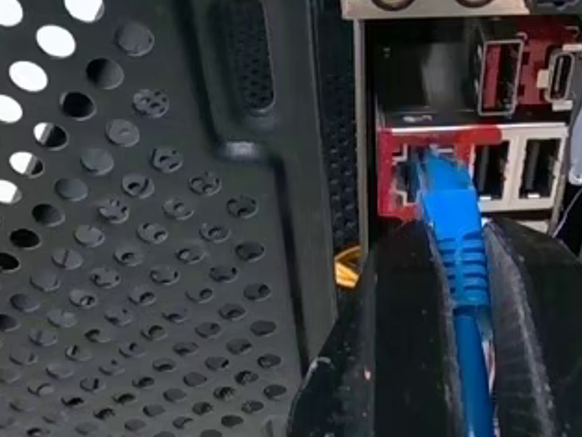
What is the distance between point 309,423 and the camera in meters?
0.066

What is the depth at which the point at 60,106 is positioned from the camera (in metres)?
0.114

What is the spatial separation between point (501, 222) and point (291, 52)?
0.045 m

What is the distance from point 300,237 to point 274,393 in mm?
44

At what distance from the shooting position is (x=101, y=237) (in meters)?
0.132

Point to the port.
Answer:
(408,175)

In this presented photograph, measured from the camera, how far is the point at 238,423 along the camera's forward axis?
0.169 metres

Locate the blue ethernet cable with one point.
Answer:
[469, 348]

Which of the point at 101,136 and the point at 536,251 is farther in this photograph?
the point at 101,136

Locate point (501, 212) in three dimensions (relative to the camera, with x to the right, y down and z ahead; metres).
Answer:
(0.039, -0.001, 0.132)

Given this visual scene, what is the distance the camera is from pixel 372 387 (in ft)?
0.210

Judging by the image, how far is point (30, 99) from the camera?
4.48 inches

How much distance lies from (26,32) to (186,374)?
0.079 meters

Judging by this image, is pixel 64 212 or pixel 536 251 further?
pixel 64 212

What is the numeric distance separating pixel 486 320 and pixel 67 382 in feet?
0.337

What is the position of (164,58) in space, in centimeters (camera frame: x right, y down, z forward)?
(-1.8, -2.4, 11.0)

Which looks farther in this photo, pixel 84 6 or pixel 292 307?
pixel 292 307

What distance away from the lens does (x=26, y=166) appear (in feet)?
0.401

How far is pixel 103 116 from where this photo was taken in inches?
4.54
